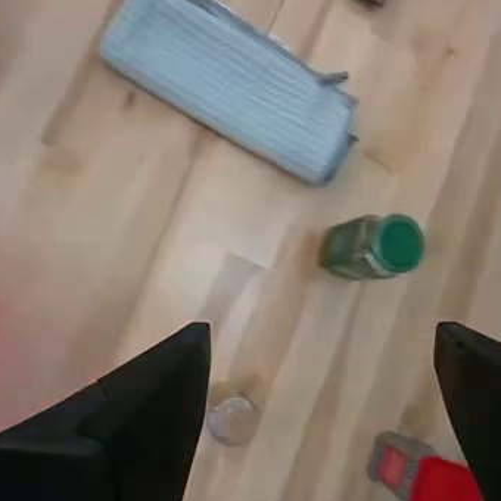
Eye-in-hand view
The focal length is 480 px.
[request] How far does the hand have to reach forward to get level with the green-lidded jar in meters?
[reply] 0.236 m.
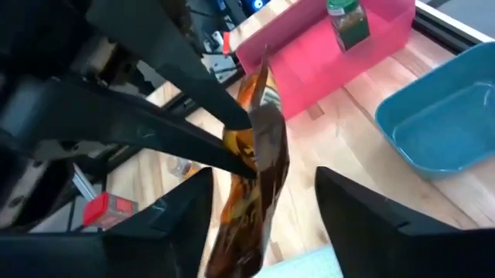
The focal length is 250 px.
[request] How far does the hand have to reach forward to get level with the spice jar @ x=346, y=11 in meters?
[reply] 0.294 m.
